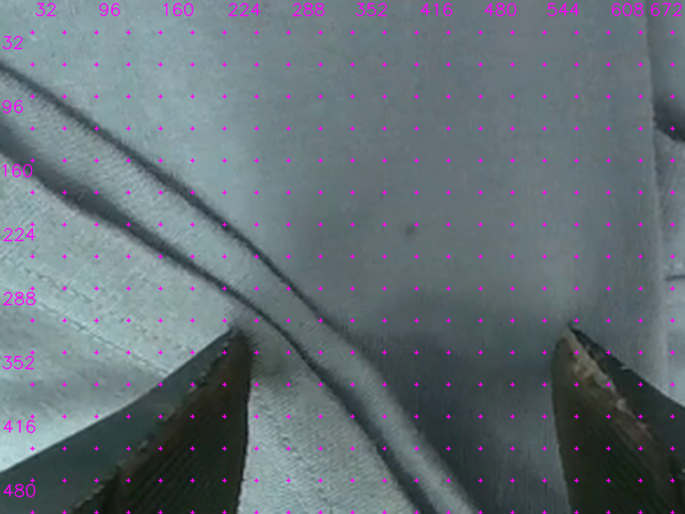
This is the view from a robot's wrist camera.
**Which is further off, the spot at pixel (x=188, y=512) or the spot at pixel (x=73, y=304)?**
The spot at pixel (x=73, y=304).

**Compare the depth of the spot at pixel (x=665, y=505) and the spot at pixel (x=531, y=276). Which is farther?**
The spot at pixel (x=531, y=276).

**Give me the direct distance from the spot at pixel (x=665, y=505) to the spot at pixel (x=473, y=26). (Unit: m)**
0.068 m.

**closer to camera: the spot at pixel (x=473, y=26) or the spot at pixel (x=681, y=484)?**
The spot at pixel (x=681, y=484).

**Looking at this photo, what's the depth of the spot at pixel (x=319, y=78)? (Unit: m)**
0.128 m.

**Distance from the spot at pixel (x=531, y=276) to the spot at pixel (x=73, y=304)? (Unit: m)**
0.072 m.

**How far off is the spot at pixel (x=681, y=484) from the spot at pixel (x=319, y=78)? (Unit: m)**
0.074 m.

